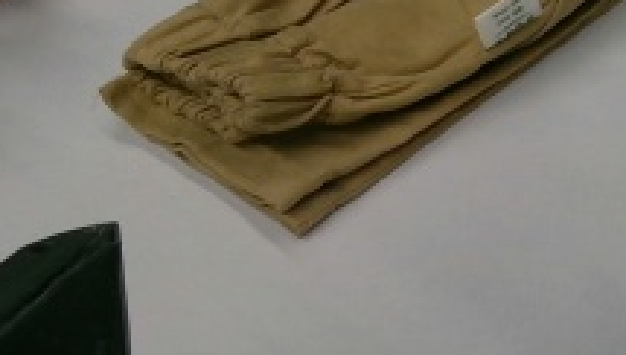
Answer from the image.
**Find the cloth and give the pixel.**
(388, 27)

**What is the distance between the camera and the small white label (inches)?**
Looks like 8.7 inches.

